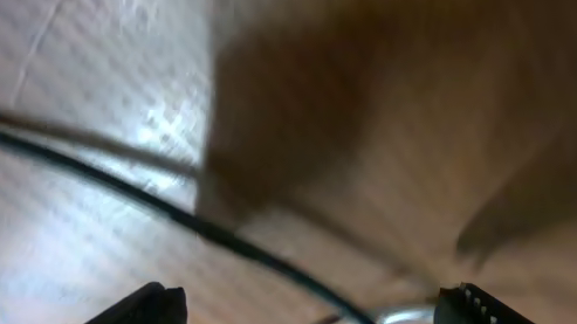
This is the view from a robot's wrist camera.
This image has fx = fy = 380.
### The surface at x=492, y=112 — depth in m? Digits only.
0.078

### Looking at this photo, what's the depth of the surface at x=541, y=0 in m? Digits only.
0.066

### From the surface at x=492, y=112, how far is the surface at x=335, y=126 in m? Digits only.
0.034

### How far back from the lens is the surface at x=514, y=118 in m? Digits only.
0.079

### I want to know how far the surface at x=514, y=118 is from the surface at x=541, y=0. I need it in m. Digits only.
0.024

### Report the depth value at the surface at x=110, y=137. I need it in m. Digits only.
0.090

